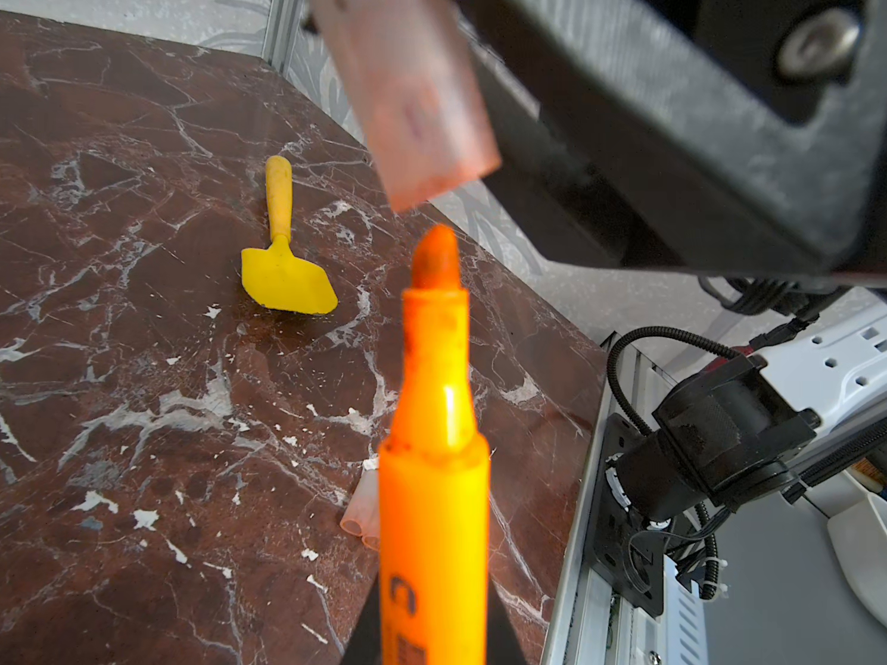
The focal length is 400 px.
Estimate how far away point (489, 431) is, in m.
0.355
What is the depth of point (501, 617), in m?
0.073
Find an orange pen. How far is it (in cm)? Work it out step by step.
Position in the image: (444, 601)
Endpoints: (380, 469), (489, 470)
Apparent size = √((489 − 380)² + (470 − 469)²) = 109 px
Actual size ≈ 1.3 cm
Distance from the camera = focal length × actual size ÷ apparent size = 400 × 1.3 ÷ 109 = 4.8 cm
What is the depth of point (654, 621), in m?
0.306
